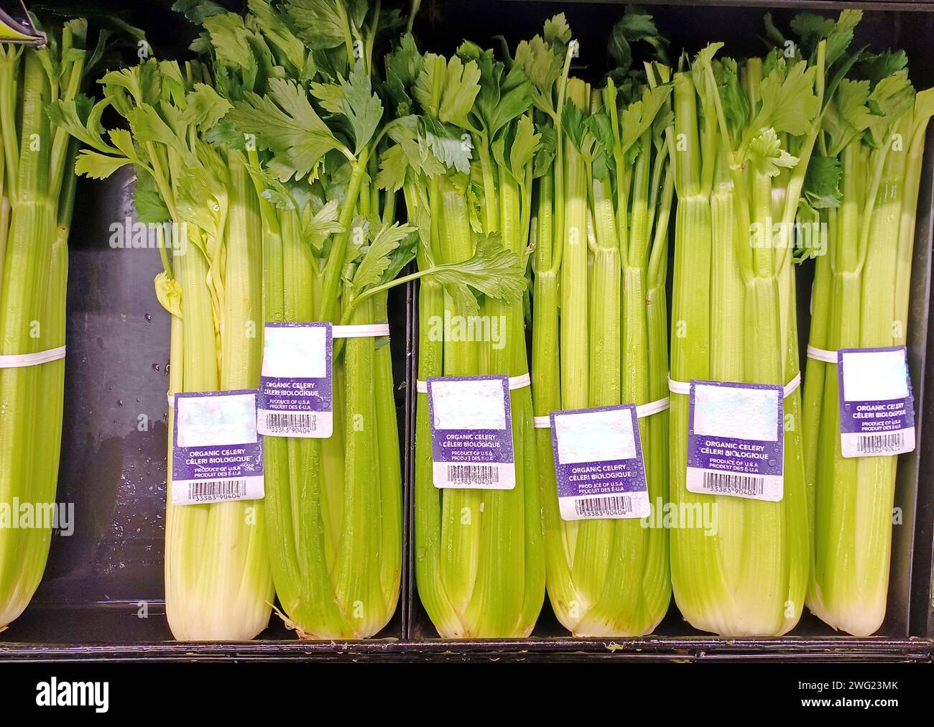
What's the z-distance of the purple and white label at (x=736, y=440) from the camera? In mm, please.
The depth is 412 mm.
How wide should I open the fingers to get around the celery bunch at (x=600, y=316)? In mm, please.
Somewhere near 82 mm.
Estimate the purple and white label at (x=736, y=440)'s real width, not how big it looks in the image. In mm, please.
About 58 mm, judging by the image.
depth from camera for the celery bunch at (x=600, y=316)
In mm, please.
Estimated at 433 mm.
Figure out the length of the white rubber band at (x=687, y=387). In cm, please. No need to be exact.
That's around 8 cm.
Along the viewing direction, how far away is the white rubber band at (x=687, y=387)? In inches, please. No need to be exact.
The depth is 17 in.
